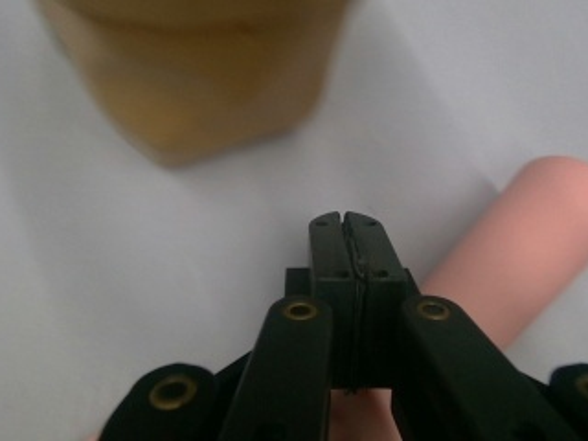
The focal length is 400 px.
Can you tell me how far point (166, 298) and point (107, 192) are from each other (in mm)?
34

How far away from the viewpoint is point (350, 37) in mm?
137

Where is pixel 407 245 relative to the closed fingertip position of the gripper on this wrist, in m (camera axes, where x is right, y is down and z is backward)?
(0.021, 0.001, -0.008)

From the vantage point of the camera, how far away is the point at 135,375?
101mm

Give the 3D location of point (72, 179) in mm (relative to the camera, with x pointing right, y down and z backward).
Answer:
(-61, -11, -111)

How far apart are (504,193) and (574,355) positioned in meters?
0.053

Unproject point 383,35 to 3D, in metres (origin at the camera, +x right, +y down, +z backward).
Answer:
(0.031, -0.065, -0.139)

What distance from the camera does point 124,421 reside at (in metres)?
0.051

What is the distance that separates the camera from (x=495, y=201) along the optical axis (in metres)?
0.126

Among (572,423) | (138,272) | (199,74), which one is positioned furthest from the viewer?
(138,272)

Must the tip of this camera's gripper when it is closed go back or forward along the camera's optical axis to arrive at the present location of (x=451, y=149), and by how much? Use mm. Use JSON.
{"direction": "forward", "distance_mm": 19}

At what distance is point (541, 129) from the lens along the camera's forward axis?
0.138 metres

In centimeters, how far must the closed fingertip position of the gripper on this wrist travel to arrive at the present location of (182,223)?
4.4

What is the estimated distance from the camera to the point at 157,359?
102 mm

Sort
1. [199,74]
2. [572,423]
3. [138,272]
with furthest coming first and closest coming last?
[138,272]
[199,74]
[572,423]

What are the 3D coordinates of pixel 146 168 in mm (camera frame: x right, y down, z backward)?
(-42, -15, -115)

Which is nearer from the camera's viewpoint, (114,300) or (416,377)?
(416,377)

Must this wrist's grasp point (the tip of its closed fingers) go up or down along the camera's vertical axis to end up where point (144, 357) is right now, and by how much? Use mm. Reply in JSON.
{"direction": "down", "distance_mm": 28}

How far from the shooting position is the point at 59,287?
10.4cm

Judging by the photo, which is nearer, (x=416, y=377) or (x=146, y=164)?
(x=416, y=377)

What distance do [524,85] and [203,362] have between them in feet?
0.471

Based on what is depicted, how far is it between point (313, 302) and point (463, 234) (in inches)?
2.89

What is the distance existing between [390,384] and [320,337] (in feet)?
0.080

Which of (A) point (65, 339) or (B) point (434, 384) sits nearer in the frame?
(B) point (434, 384)

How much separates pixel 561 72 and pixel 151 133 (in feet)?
0.486

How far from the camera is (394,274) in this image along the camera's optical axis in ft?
0.249

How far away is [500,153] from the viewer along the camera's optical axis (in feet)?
0.437
